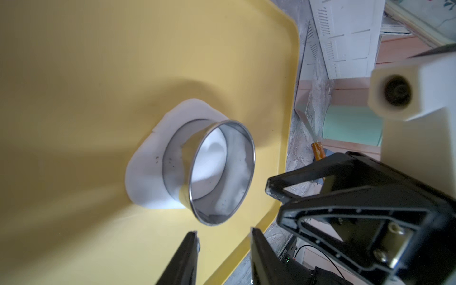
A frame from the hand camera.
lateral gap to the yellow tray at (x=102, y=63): 5.9 cm left
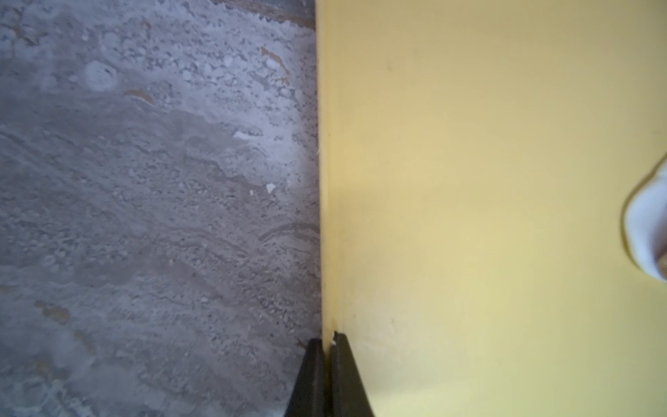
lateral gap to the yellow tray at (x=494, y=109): 6.9 cm right
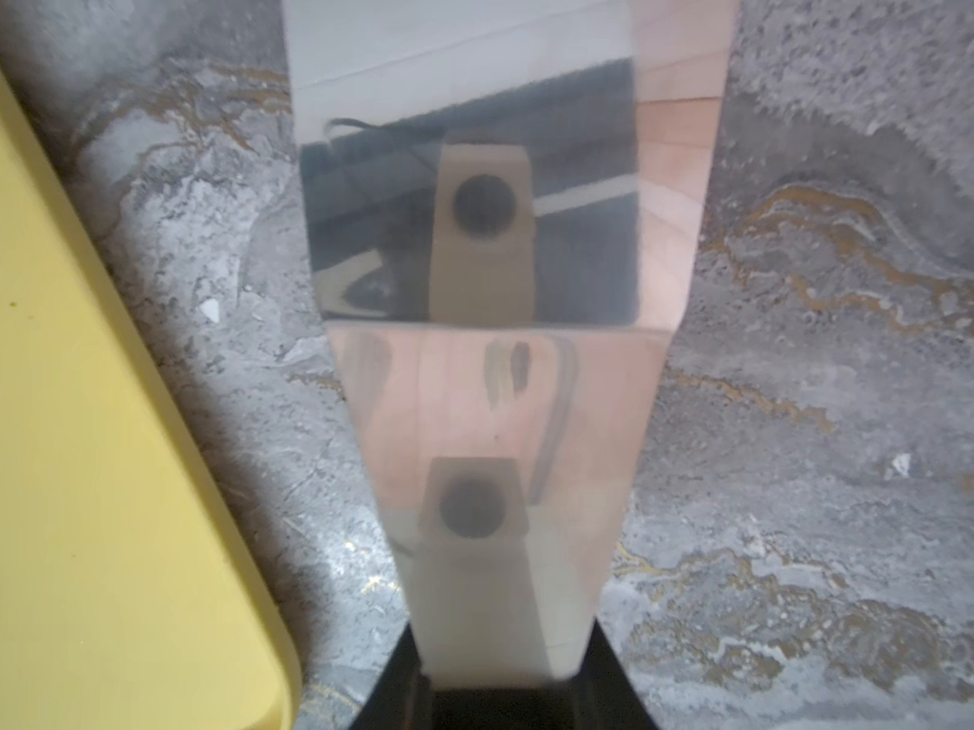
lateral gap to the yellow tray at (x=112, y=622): 12.3 cm left
